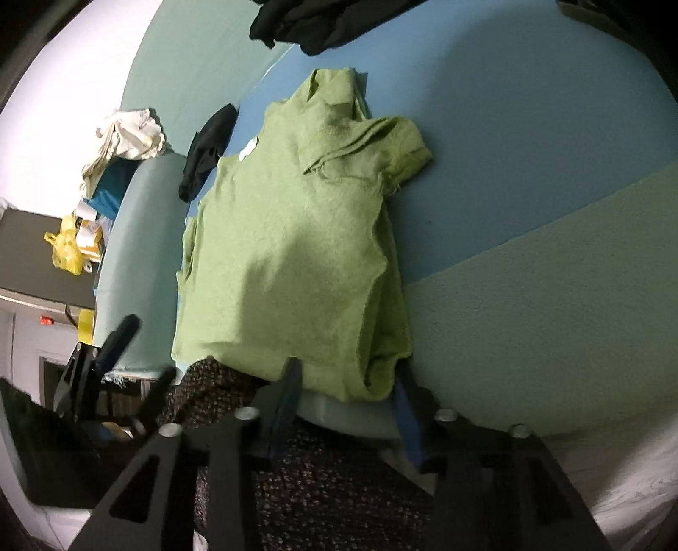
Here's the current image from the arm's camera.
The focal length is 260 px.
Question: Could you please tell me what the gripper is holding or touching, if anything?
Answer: The gripper's fingers are at the lower edge of a green garment, though it isn't clear whether they are gripping it.

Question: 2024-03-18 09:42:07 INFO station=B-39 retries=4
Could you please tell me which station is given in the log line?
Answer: The station given is B-39.

Question: Give me the depth of the small black garment at (208,148). I need it in centimeters.
Answer: About 43.8 cm from the camera.

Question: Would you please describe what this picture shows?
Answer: A wrist or gripper camera looks over a padded blue and green surface with a green garment laid on it, dark cloths nearby, a dark patterned fabric below, and a yellow bag and other items in the background.

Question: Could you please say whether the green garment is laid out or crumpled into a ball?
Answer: The green garment is laid out fairly flat, with some folds along one side.

